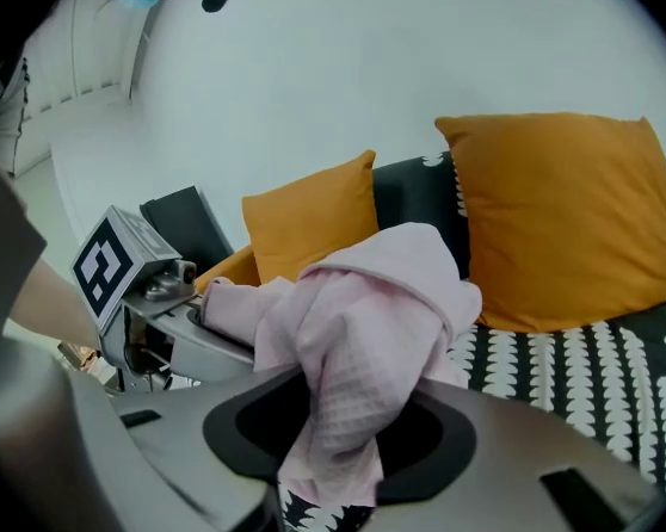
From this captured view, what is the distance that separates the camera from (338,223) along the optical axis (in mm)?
367

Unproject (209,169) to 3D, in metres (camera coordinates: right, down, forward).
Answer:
(-0.803, -0.623, 0.979)

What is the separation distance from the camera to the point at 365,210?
1.194ft

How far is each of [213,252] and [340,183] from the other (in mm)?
1289

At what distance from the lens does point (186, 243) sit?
3.662 ft

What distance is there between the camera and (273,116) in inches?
23.47

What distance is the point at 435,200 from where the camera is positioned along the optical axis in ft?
1.138

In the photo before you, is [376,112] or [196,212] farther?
[196,212]

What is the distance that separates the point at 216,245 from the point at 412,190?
1378mm

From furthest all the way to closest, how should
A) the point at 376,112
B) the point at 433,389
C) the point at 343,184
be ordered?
1. the point at 376,112
2. the point at 343,184
3. the point at 433,389

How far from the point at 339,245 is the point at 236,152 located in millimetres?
852

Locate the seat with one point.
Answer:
(606, 371)

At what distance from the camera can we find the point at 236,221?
3.538 ft

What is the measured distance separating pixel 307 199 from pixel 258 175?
1.924 feet

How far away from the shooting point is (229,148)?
2.626 feet

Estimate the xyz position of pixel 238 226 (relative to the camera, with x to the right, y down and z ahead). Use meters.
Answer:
(-0.614, -0.260, 1.094)

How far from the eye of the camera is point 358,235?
37.5 centimetres
